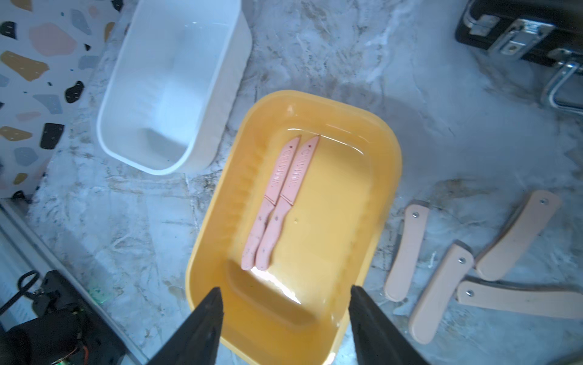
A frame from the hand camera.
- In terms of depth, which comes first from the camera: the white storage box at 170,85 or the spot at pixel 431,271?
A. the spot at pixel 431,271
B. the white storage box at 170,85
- A.
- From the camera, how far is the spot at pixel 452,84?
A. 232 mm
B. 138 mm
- A.
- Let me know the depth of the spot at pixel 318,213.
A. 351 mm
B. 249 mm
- B.
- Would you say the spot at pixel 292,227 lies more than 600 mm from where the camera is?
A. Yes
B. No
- B.
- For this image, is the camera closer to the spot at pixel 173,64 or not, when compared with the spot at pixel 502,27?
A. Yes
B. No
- B.
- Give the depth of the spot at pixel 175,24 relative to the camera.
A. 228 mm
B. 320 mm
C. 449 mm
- B.
